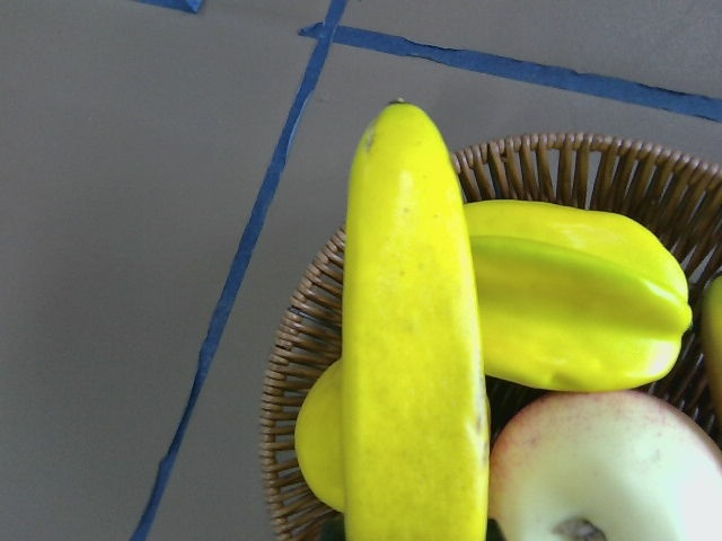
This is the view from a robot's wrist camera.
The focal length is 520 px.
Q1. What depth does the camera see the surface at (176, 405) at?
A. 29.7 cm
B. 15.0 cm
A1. A.

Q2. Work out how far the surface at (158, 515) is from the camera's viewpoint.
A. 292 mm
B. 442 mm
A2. A.

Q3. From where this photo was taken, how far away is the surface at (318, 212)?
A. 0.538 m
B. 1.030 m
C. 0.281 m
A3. C.

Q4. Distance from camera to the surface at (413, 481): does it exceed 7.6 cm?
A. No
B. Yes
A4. B.

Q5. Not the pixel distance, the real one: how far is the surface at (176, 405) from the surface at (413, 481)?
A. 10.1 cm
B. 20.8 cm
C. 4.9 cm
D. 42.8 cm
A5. B.

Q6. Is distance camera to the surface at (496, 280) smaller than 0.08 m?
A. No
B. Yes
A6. A.

